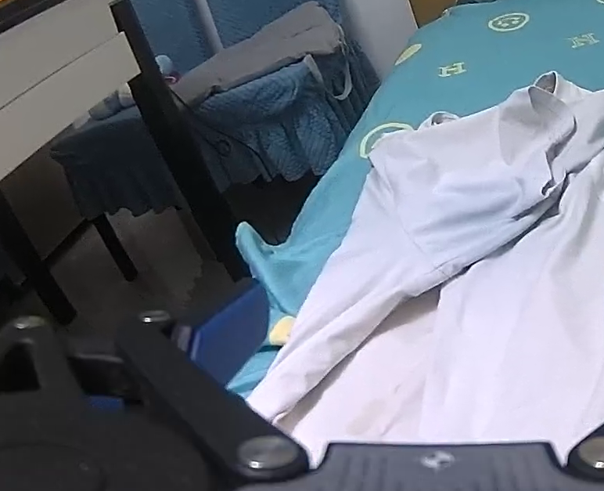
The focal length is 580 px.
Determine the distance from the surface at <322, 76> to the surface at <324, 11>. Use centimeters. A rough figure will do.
28
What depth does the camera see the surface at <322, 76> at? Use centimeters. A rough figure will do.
114
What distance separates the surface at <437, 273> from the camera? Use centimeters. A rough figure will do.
43
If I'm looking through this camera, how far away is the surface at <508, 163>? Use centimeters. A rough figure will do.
50
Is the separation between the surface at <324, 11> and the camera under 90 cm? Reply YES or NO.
NO
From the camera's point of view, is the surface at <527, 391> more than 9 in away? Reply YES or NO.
YES
